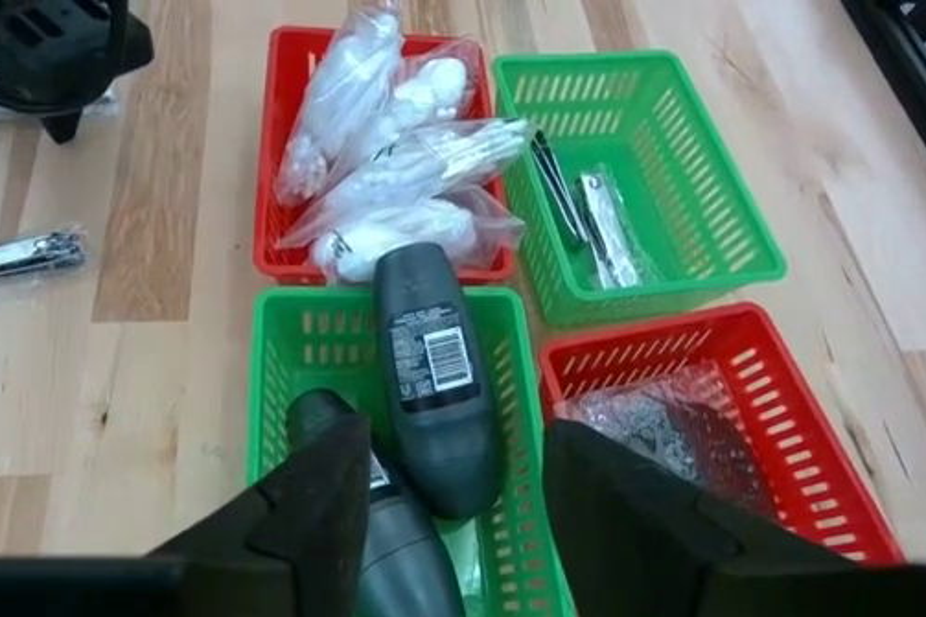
Query: With x increasing rightward, is the step dx from the red basket at pixel x=299, y=43 to the image centre positive?
Result: yes
Query: If the wrist turned the camera toward the green basket at pixel x=315, y=321, would it be turning left or right?
Result: left
